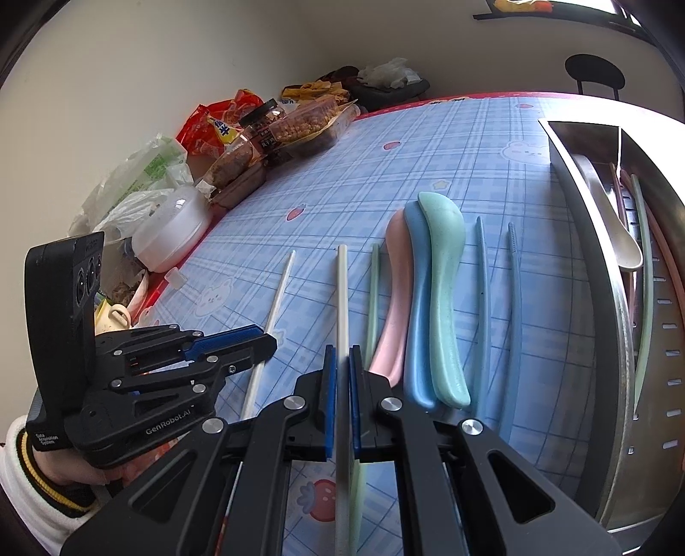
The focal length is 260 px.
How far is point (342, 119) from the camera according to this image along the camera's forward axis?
428 mm

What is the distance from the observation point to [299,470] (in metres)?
0.11

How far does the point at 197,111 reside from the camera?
1.997 feet

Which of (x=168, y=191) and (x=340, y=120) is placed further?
(x=168, y=191)

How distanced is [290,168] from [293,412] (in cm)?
46.6

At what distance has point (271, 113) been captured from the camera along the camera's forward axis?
44.8 centimetres

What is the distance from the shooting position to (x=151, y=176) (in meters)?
0.52

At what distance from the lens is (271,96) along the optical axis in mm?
818

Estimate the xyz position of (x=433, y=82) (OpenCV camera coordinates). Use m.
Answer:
(0.408, -0.889, 0.847)

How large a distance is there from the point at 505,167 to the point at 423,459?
0.24m

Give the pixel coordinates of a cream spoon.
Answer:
[620, 239]

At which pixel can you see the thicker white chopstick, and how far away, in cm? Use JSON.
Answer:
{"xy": [342, 299], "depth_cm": 16.2}

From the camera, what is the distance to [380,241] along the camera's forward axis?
202 millimetres

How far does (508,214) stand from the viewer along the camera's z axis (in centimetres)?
15.5

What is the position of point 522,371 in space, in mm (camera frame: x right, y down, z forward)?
(84, 40, 96)

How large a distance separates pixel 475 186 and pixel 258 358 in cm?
21.7

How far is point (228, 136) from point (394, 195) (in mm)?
588

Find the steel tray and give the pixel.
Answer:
(599, 273)

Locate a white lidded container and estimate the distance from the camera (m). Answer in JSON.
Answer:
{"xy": [175, 231], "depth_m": 0.411}

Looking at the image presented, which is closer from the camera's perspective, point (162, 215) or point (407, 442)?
point (407, 442)

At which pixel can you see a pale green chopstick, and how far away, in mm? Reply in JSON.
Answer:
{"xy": [373, 295], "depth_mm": 168}

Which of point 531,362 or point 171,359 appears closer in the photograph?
point 531,362
